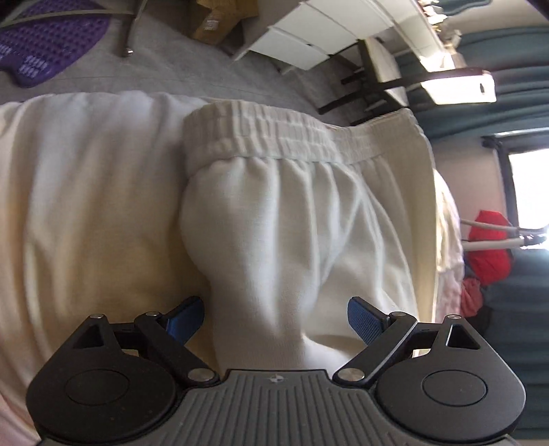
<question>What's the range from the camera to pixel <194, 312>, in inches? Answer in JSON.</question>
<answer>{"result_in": 4.8}</answer>
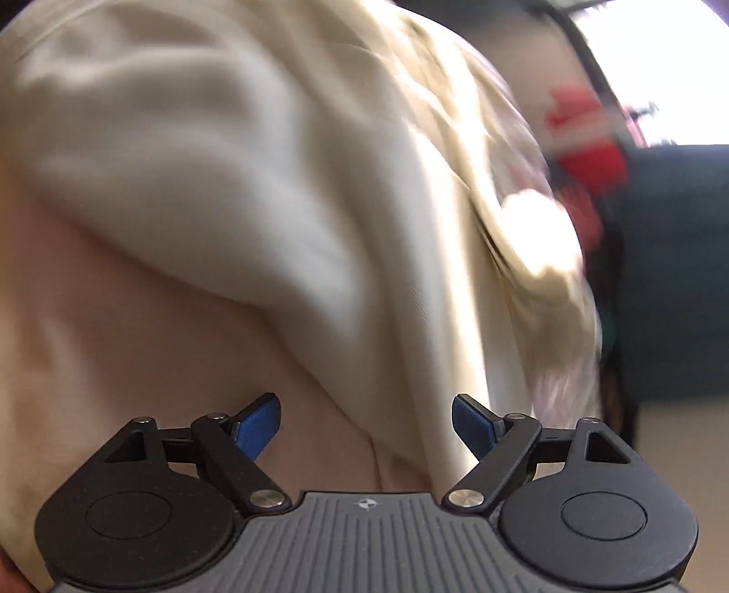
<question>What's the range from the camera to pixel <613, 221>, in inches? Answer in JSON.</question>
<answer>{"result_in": 47.4}</answer>
